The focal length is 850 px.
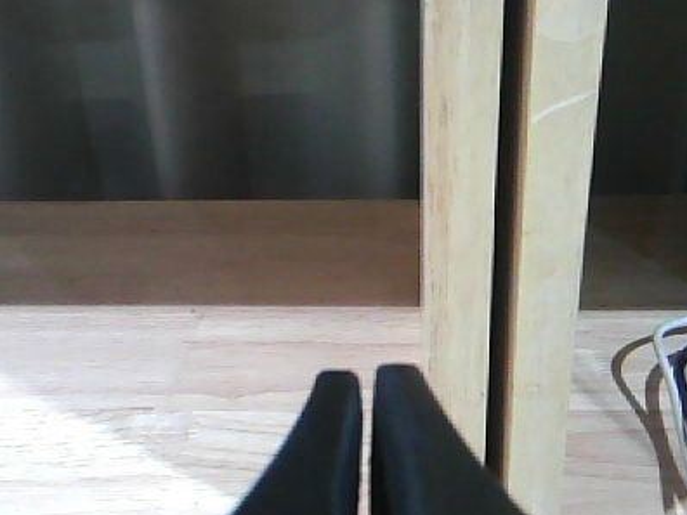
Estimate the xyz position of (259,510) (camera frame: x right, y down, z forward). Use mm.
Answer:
(-8, 24, 83)

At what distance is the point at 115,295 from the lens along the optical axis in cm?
45.3

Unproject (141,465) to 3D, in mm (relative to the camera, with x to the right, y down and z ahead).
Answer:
(-78, 80, 340)

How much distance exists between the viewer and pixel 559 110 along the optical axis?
0.203 meters

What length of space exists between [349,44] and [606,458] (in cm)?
35.4

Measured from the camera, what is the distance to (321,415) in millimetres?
101

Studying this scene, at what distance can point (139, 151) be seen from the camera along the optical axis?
2.087 feet

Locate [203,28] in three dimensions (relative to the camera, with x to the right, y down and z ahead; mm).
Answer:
(-97, -158, 589)

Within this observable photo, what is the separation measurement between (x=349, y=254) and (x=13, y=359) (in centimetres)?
17.9

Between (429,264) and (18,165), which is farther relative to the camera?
(18,165)

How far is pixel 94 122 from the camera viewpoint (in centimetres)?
62.7

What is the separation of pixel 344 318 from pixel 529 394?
0.600 feet

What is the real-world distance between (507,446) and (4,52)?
49.1 centimetres

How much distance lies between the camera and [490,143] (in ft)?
0.673

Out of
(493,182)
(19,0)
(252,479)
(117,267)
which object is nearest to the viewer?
(493,182)

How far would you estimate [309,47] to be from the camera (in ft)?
1.945

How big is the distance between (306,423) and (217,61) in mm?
532

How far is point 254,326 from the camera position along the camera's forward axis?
0.420m

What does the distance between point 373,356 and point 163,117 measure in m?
0.308

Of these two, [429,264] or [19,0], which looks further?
[19,0]

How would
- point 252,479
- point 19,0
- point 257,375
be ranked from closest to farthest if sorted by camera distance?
point 252,479
point 257,375
point 19,0

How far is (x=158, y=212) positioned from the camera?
1.777ft

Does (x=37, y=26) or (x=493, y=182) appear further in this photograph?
(x=37, y=26)
